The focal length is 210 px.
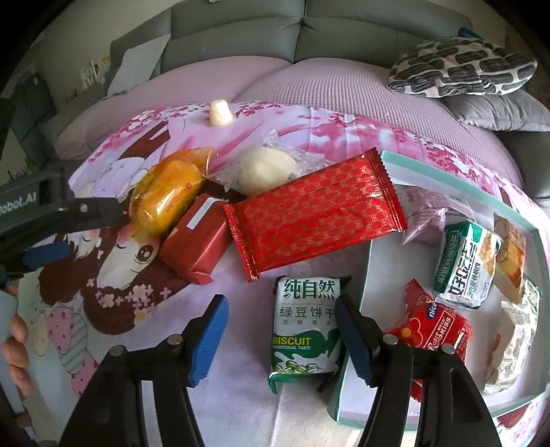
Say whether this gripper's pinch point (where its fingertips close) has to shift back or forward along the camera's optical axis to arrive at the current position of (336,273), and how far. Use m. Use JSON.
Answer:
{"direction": "forward", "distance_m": 0.022}

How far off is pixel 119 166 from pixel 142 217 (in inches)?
6.79

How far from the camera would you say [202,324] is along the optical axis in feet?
0.286

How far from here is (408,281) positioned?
0.140m

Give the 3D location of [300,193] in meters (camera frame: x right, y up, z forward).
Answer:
(0.014, 0.033, 0.137)

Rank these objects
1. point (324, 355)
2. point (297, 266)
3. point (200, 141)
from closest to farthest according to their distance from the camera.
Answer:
point (324, 355) → point (297, 266) → point (200, 141)

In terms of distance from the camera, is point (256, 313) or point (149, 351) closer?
point (149, 351)

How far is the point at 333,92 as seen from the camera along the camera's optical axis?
32.0cm

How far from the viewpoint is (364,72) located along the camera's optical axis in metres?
0.388

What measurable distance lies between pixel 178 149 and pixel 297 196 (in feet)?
0.654

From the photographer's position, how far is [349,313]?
0.307 feet

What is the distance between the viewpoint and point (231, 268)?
0.158 meters

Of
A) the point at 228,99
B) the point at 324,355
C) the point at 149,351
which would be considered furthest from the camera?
the point at 228,99

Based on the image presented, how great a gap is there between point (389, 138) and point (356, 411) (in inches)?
11.87

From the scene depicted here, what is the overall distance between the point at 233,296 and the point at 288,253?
51 mm

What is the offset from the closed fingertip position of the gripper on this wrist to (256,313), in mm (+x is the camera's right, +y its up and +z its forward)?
(-17, -12, 12)

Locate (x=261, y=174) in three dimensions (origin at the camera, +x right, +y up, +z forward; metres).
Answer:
(-0.014, 0.053, 0.159)

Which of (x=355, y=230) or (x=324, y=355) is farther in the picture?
(x=355, y=230)

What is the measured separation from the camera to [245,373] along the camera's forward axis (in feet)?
0.392

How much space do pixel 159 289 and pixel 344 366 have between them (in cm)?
14.8

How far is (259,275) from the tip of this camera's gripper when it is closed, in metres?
0.031

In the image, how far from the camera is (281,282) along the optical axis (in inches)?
5.06

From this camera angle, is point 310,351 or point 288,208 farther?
point 288,208

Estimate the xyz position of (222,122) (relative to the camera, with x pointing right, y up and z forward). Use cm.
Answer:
(-8.2, 17.6, 26.6)

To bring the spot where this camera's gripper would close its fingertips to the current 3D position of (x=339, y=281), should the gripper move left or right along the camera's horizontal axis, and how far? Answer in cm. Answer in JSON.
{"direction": "right", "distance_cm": 3.6}

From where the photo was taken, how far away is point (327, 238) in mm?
133
